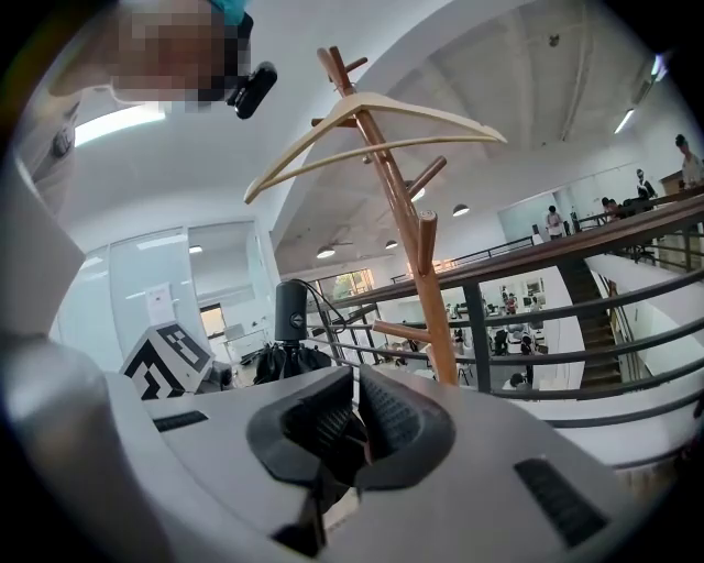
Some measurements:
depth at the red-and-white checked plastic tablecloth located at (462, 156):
Not in this picture.
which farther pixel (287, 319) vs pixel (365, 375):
Pixel (287, 319).
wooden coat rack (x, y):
(404, 236)
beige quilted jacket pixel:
Can't see any beige quilted jacket.
